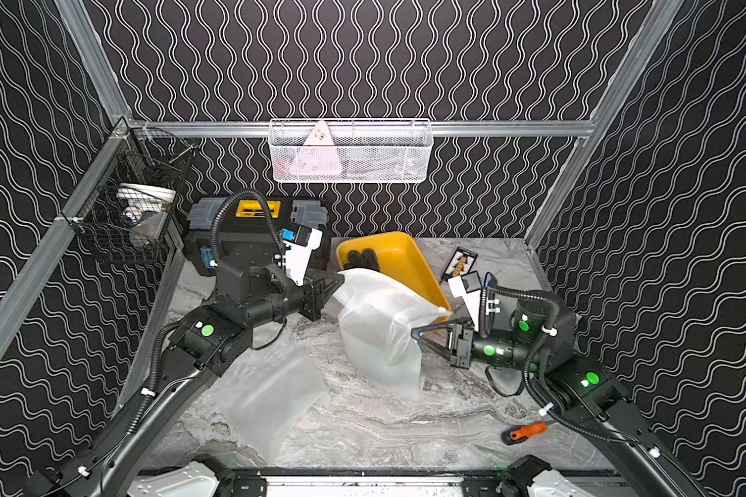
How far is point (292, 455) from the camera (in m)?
0.816
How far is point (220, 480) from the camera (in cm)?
64.7
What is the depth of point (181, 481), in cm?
57.3
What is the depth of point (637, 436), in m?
0.440
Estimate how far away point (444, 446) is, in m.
0.830
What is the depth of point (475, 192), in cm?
113.4
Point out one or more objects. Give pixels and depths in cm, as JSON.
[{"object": "pink triangular card", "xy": [318, 156], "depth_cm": 88.0}, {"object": "white wire basket", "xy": [304, 150], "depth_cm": 90.5}, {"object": "black wire basket", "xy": [129, 206], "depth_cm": 88.3}]
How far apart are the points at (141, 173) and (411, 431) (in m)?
0.929
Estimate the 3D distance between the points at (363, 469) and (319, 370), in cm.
24.4
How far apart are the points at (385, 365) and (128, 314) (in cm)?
71.0
